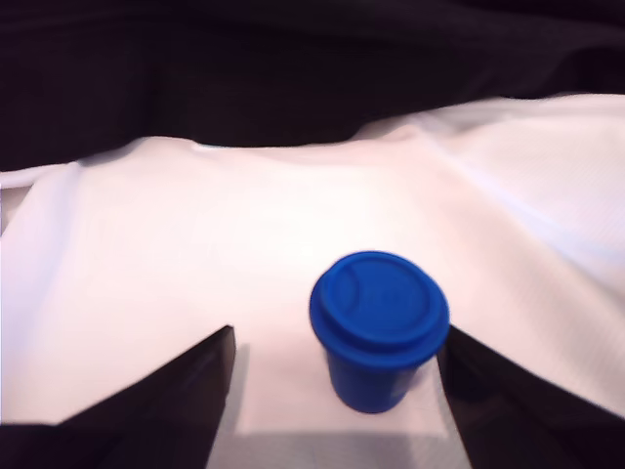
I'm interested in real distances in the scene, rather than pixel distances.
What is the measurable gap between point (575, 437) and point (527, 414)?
0.044ft

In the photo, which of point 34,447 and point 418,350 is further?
point 418,350

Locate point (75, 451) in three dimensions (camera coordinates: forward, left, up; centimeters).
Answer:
(6.4, 3.5, -3.2)

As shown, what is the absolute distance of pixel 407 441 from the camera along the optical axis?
0.428 ft

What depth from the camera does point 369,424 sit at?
5.27 inches

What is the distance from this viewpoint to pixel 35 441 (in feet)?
0.19

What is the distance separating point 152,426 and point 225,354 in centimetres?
3.6

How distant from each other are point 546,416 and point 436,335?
0.03m

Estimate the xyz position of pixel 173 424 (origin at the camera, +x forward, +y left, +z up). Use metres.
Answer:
(0.092, 0.030, -0.040)

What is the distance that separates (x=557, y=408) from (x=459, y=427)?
3.7cm

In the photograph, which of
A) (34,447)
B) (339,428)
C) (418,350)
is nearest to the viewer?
(34,447)

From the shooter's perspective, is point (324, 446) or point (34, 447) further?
point (324, 446)

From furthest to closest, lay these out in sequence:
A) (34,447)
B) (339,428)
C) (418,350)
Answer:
(339,428)
(418,350)
(34,447)

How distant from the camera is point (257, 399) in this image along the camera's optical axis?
14.0cm

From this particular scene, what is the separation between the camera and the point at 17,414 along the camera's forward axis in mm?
136

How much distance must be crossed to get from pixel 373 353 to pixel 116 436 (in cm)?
5.1

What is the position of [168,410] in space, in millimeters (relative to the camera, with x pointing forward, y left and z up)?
(90, 30, -36)

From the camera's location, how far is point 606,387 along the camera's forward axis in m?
0.14

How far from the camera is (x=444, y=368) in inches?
4.76

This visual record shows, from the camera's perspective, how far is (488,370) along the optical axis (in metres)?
0.10

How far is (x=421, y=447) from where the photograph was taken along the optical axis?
129 mm

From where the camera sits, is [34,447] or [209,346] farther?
[209,346]
